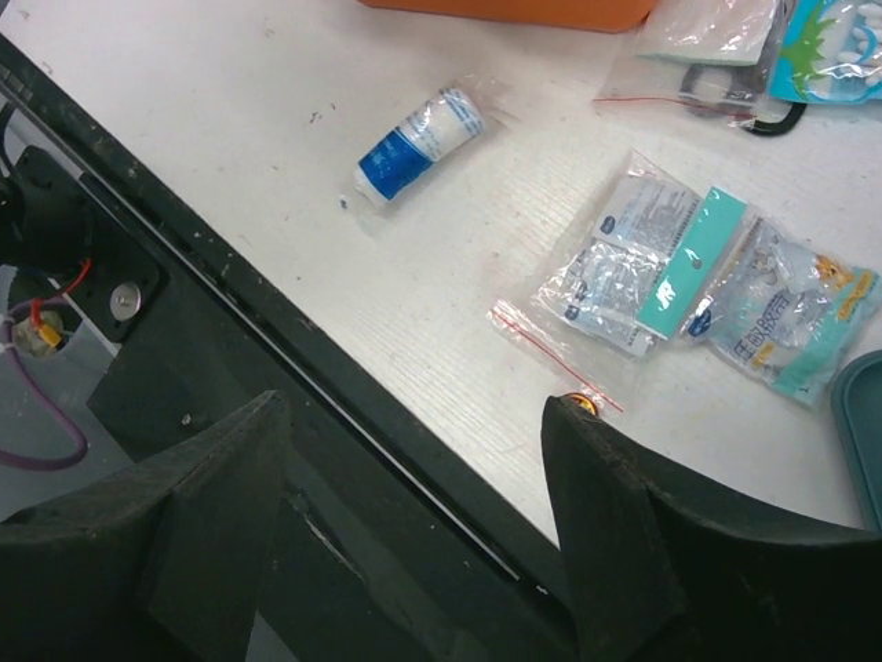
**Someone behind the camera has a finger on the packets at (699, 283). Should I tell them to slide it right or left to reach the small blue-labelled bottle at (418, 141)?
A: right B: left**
B: left

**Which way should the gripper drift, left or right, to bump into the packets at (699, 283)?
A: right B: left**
A: right

